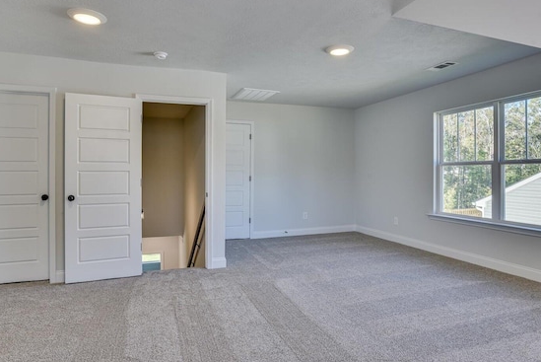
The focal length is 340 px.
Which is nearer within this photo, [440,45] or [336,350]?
[336,350]

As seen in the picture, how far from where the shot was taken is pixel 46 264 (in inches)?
146

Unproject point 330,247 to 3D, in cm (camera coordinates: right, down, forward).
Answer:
(94, 102, 530)

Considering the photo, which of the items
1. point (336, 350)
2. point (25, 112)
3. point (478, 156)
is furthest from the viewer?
point (478, 156)

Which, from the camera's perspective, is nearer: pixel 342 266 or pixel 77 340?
pixel 77 340

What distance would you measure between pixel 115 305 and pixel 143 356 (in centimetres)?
99

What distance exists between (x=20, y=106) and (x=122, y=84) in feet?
3.40

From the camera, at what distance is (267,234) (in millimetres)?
6110

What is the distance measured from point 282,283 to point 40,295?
2336 mm

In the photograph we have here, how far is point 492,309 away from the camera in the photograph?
294cm

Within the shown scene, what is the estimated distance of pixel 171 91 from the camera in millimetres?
3980

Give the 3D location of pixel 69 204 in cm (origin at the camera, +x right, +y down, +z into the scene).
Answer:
(-212, 25, 360)

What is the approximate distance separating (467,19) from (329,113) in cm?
419

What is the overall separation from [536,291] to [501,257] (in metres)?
0.71

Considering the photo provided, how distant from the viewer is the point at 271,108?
611cm

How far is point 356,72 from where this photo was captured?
4153 millimetres

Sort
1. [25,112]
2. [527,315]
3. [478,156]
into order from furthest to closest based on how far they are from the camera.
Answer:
[478,156] → [25,112] → [527,315]

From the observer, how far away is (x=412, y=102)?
5276 mm

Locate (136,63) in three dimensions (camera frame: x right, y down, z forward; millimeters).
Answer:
(-1492, -1308, 3753)

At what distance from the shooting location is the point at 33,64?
3530 millimetres

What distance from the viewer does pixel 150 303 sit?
308cm

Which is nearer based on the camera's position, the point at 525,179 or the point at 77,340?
the point at 77,340

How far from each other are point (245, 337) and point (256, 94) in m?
3.79
